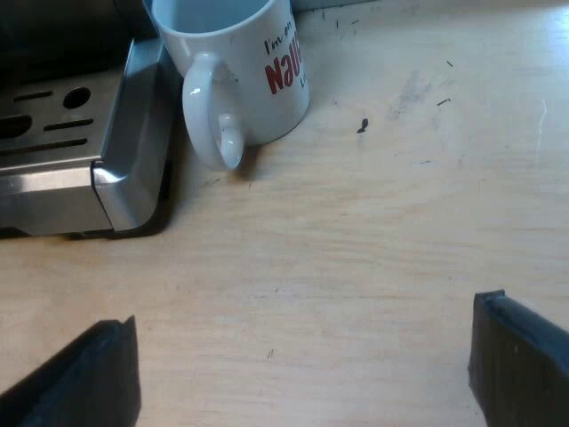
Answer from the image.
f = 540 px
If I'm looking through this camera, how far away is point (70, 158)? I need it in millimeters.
about 320 mm
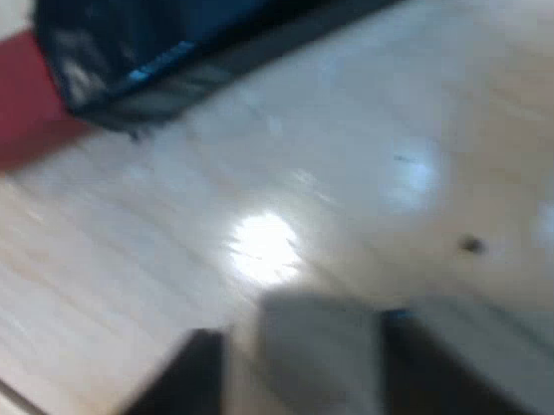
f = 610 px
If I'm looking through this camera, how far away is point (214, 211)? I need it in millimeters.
about 135 mm
